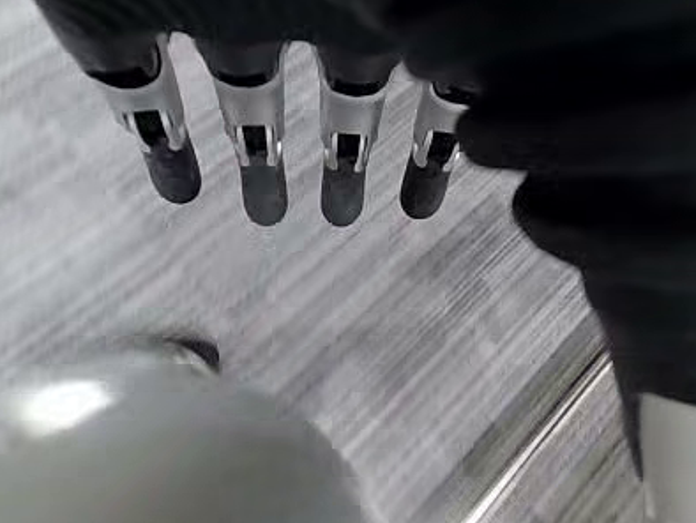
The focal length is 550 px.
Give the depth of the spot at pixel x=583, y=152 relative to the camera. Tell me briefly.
Close to 2.3 inches.
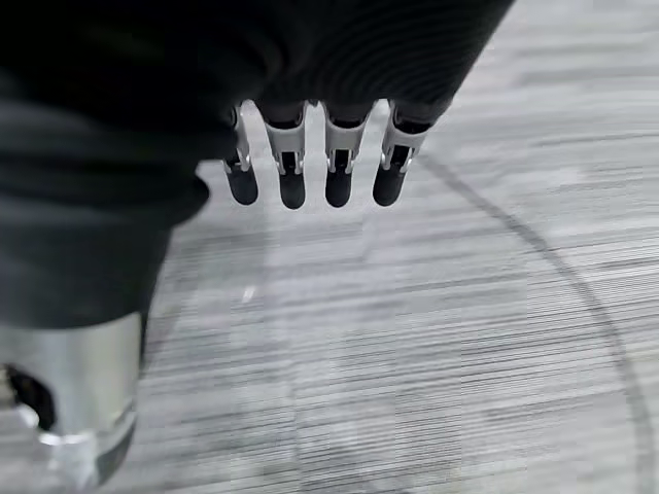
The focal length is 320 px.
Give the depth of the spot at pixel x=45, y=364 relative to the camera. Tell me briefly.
Close to 3.8 inches.
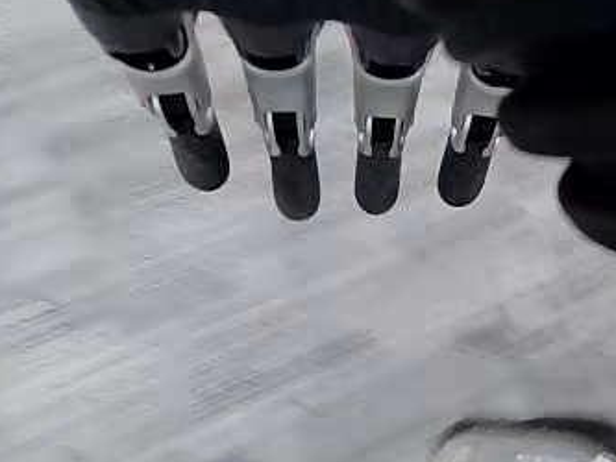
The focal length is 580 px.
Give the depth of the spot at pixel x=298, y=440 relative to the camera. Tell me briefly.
Close to 23.7 inches.
